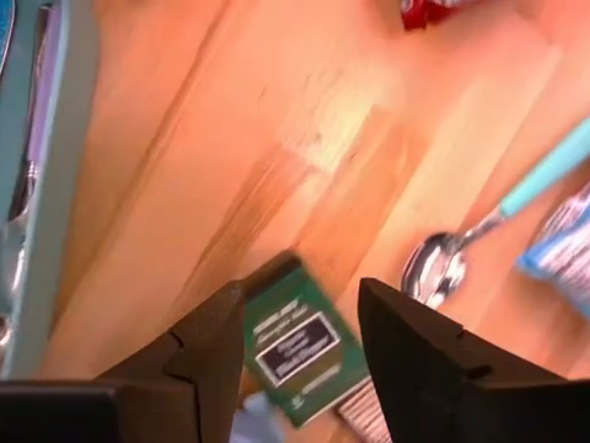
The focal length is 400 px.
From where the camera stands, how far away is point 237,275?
23.6 cm

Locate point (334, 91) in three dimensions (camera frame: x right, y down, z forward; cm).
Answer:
(2.3, -7.6, 23.5)

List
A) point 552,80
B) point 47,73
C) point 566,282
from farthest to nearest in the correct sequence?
point 552,80 > point 566,282 > point 47,73

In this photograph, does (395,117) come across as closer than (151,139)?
No

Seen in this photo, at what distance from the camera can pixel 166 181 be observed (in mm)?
224

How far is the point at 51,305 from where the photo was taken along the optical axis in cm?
20.9

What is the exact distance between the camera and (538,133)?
259 mm

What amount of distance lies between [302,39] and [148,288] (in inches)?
6.67

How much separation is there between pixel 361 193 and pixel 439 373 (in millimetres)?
182

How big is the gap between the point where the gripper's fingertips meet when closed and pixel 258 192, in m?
0.131

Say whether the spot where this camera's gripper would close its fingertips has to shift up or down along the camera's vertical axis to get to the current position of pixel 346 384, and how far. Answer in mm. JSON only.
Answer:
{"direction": "down", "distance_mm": 71}

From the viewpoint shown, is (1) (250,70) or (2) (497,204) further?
(2) (497,204)

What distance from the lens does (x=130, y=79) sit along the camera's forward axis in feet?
0.704

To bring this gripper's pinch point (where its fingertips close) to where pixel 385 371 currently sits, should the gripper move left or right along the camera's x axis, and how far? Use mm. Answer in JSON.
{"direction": "right", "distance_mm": 18}

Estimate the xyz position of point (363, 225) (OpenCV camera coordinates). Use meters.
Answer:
(0.041, 0.003, 0.246)

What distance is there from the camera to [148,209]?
0.223m

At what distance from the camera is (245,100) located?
0.226 meters

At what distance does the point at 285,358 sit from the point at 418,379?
6.01 inches

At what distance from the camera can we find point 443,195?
0.253m

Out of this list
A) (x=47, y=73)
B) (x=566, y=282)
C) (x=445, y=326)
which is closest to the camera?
(x=445, y=326)

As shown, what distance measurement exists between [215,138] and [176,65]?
4.5 cm

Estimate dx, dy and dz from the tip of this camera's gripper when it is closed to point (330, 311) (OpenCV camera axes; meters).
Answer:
(0.017, 0.029, 0.109)

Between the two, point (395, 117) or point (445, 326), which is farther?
point (395, 117)

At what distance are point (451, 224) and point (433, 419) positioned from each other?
0.664 feet

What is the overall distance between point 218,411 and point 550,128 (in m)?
0.272

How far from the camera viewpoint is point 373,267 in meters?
0.250

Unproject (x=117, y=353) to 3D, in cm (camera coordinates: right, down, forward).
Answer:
(-10.6, 7.9, 22.9)
